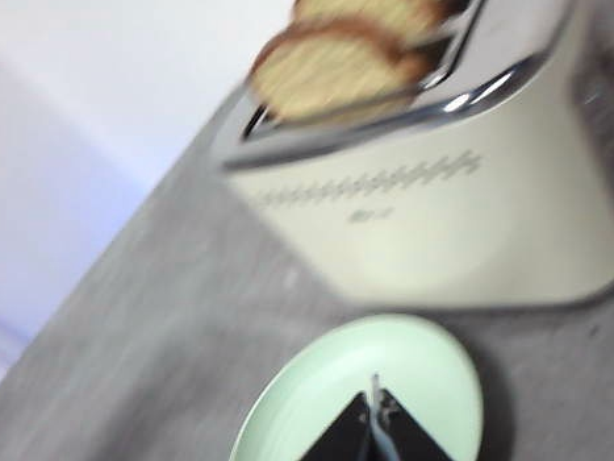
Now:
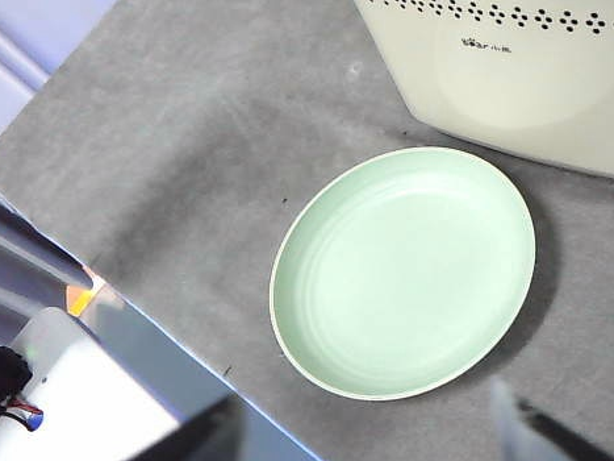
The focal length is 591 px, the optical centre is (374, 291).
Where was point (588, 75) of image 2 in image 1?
[467, 214]
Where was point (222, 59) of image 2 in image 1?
[176, 298]
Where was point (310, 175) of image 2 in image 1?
[261, 378]
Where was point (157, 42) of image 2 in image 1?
[118, 298]
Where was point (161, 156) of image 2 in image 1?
[120, 397]
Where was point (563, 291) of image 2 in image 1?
[521, 429]
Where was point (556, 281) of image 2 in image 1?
[512, 419]
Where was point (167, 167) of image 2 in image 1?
[126, 407]
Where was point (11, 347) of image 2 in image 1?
out of view
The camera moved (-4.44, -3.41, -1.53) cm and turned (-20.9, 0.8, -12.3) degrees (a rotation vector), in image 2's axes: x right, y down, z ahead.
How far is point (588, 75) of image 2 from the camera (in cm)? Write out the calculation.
In image 1: (467, 214)
Lens distortion: small
Corrected for the turn = (467, 214) rotated by (20.9, -0.8, 12.3) degrees = (510, 0)
Parallax in x = 510 − 588 = -78 px
Pixels from centre = 510 − 374 = 136 px
Depth = (focal length × move right − pixels from centre × move ahead) / parallax = (591 × (-4.44) − 136 × (-1.53)) / (-78) = (-2624.04 − (-208.08)) / (-78) = -2415.96 / (-78) = 31.0 cm
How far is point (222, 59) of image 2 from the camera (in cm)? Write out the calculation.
In image 1: (176, 298)
Lens distortion: small
Corrected for the turn = (176, 298) rotated by (20.9, -0.8, 12.3) degrees = (178, 26)
Parallax in x = 178 − 222 = -44 px
Pixels from centre = 178 − 374 = -196 px
Depth = (focal length × move right − pixels from centre × move ahead) / parallax = (591 × (-4.44) − (-196) × (-1.53)) / (-44) = (-2624.04 − 299.88) / (-44) = -2923.92 / (-44) = 66.5 cm
